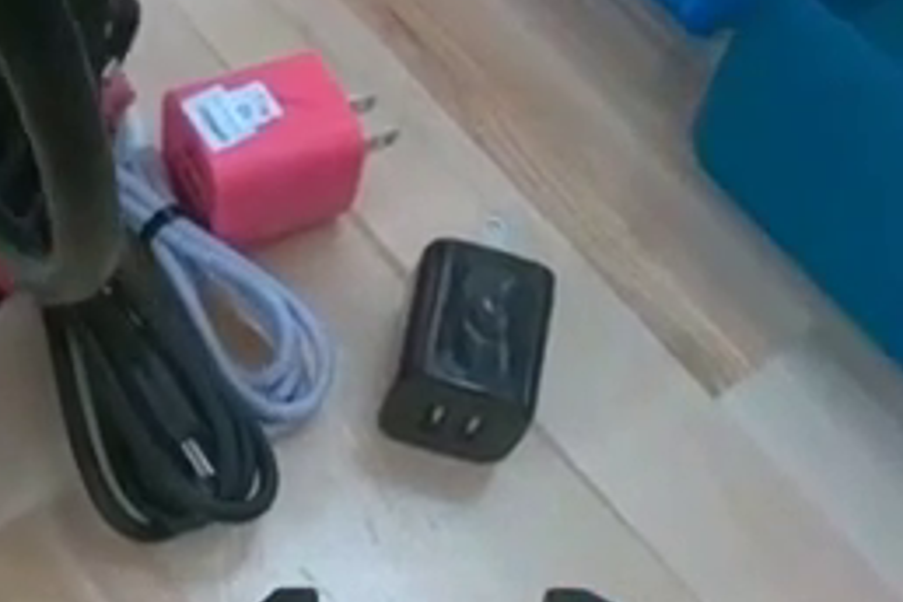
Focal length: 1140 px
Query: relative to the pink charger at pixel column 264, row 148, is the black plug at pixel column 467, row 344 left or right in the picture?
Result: right
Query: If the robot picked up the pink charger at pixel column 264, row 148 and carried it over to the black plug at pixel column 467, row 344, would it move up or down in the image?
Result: down
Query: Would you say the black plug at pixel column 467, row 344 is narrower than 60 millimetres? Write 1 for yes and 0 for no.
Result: 1
